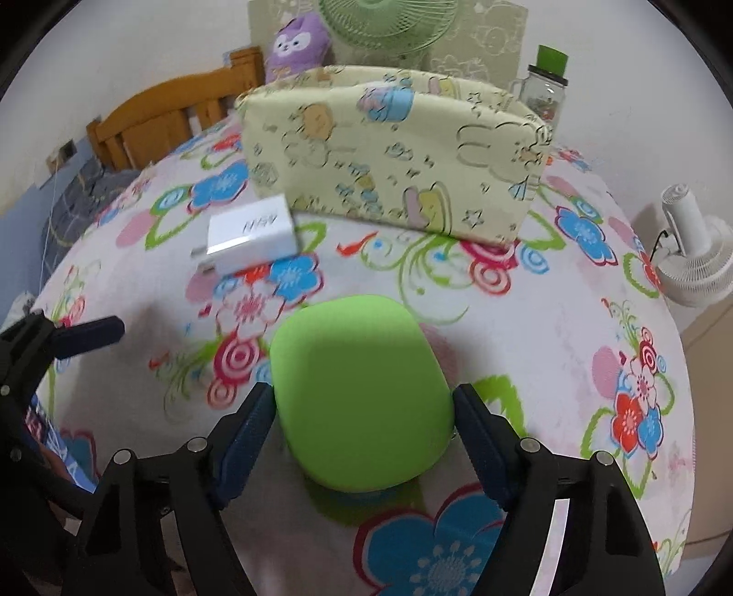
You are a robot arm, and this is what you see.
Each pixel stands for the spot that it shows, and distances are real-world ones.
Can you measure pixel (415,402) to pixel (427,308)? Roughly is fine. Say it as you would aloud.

sixty-three millimetres

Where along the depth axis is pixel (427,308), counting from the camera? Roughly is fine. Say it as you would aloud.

one hundred fifty-seven millimetres

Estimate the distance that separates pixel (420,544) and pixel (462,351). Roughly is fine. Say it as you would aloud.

ninety-nine millimetres

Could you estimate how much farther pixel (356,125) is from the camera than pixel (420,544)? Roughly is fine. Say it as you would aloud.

forty-three millimetres

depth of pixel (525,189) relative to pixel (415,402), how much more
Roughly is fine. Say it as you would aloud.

twenty-eight millimetres

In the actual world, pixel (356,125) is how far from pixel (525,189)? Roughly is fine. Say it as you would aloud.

one hundred six millimetres

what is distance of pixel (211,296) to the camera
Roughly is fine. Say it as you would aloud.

one hundred sixty-three millimetres

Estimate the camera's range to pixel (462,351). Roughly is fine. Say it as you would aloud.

one hundred forty-two millimetres

